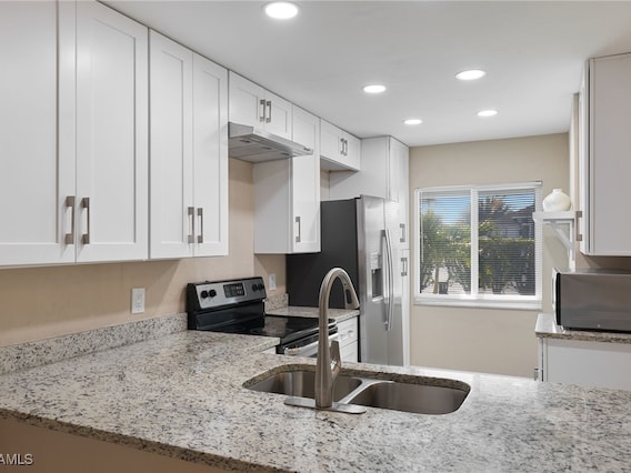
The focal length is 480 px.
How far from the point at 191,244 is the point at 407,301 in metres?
3.04

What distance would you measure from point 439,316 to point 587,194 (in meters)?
2.56

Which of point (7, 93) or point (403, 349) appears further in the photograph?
point (403, 349)

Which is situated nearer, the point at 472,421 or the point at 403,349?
the point at 472,421

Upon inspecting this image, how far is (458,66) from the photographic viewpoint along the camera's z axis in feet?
8.83

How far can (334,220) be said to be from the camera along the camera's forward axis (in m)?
3.72

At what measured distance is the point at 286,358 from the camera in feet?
6.47

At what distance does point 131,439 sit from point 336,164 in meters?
3.30

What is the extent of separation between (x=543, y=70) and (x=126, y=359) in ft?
8.77

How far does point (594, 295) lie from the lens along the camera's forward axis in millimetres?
2724

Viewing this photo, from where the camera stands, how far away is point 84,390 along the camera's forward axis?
5.13ft

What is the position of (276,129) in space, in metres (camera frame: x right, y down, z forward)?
(-0.26, -0.71, 3.18)

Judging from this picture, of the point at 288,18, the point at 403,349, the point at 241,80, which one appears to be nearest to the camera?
the point at 288,18

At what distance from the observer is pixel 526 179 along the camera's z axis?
4.58 meters

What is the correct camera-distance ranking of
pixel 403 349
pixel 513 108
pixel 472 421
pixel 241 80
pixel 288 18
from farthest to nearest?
pixel 403 349 → pixel 513 108 → pixel 241 80 → pixel 288 18 → pixel 472 421

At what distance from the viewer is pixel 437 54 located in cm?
253

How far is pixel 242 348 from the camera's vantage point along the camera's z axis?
87.5 inches

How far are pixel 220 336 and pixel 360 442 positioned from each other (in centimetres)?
149

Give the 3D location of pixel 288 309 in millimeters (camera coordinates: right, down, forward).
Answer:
(-210, 560, 3700)

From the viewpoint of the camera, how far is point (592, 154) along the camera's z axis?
2571 millimetres

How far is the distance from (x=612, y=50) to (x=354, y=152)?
7.39ft

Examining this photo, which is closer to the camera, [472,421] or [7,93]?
[472,421]

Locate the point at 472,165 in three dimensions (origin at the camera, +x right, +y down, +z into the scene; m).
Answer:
(1.56, -0.70, 4.78)
